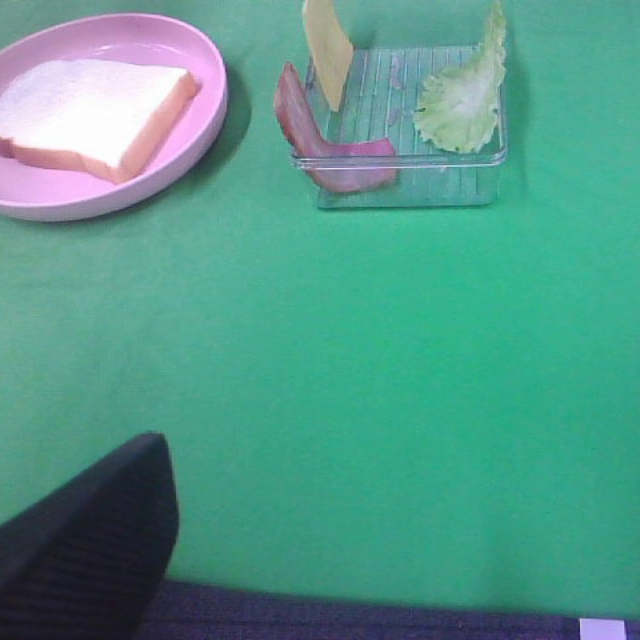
Scanning the image left to right, which of the lettuce at column 458, row 103 or the cheese at column 330, row 46 would the arm reach last?
The lettuce.
Pushed sideways the long way to the frame's border, which border does the lettuce at column 458, row 103 hit, right or left?
Left.
